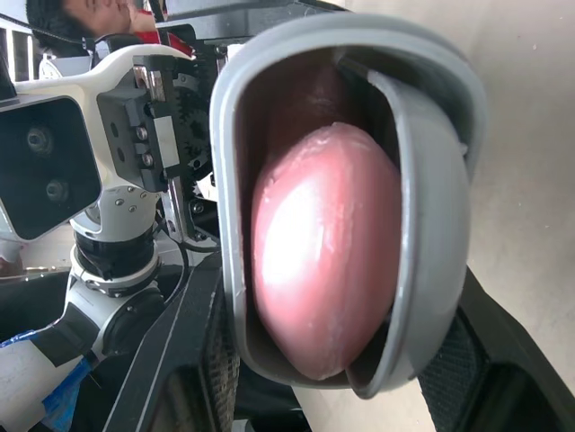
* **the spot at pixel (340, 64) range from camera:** 2.5 in.
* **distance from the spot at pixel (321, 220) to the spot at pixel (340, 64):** 1.1 in.
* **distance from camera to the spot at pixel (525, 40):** 5.9 in.
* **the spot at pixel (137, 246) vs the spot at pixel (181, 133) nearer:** The spot at pixel (181, 133).
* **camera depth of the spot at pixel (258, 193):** 2.4 in.
